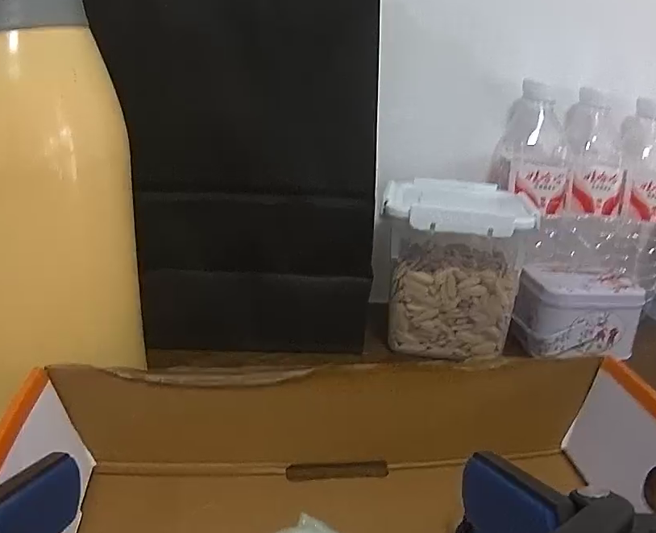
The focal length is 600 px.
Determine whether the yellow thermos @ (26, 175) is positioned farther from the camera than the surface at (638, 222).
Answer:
no
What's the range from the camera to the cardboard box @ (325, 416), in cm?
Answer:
32.2
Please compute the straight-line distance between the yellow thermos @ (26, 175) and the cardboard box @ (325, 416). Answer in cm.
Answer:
21.2
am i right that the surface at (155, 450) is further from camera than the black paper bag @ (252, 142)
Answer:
no
